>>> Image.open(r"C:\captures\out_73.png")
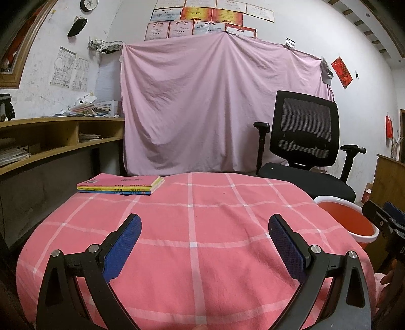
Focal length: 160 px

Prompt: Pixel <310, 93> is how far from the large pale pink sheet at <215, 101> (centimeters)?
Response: 91.4 cm

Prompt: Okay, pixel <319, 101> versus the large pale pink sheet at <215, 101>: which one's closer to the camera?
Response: Pixel <319, 101>

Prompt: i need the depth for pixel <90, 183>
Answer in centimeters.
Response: 31.7 cm

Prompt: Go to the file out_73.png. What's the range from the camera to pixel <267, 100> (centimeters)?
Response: 106.3 cm

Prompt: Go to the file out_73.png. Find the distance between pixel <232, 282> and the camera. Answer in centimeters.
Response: 13.1 cm

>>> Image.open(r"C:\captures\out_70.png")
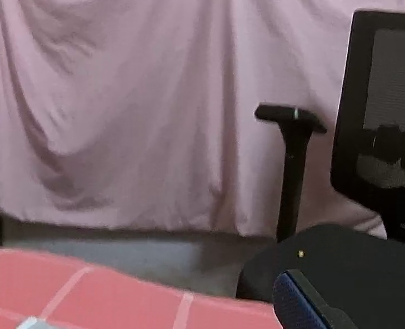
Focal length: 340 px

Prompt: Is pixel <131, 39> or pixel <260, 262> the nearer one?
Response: Pixel <260, 262>

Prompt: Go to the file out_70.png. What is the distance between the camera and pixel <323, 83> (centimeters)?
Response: 92.5 cm

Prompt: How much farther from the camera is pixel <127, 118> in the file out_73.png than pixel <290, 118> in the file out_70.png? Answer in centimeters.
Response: 51.5 cm

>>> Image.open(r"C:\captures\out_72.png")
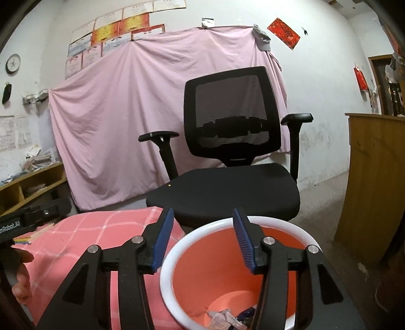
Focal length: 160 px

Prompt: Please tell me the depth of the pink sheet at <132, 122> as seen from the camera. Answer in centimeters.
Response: 96.4 cm

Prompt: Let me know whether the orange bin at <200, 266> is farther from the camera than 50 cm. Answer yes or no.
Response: No

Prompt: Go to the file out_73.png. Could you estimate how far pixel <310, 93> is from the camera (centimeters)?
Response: 103.4 cm

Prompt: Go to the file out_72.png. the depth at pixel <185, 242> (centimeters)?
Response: 29.4 cm

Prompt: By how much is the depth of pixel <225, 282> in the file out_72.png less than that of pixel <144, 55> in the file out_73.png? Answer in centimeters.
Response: 54.7 cm

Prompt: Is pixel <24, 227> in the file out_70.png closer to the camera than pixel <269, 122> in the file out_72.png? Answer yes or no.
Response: No

